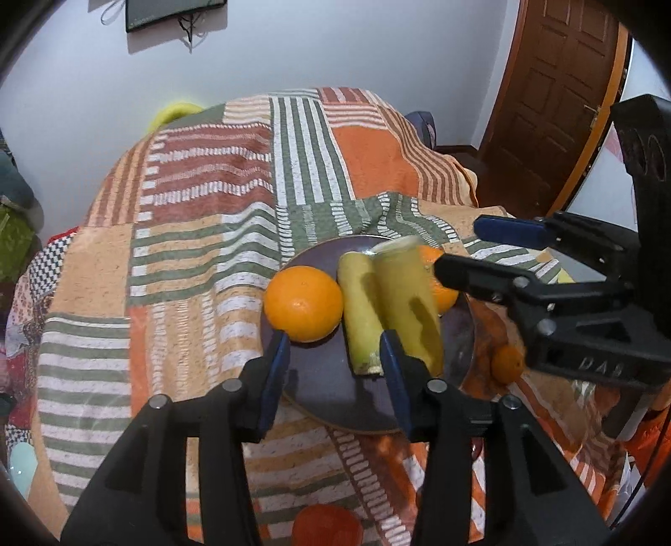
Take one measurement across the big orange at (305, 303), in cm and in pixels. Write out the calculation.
True span ≈ 6.3 cm
Edge pixels: (271, 280), (337, 326)
Span in pixels = sqrt((337 - 271)^2 + (326 - 280)^2) = 80 px
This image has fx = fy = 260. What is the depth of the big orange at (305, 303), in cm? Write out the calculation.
Depth = focal length * true span / span in pixels = 260 * 6.3 / 80 = 20.5 cm
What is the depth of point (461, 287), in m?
0.117
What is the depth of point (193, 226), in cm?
26.5
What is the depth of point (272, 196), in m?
0.312
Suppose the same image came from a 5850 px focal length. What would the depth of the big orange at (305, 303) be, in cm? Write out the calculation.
Depth = focal length * true span / span in pixels = 5850 * 6.3 / 80 = 460.7 cm
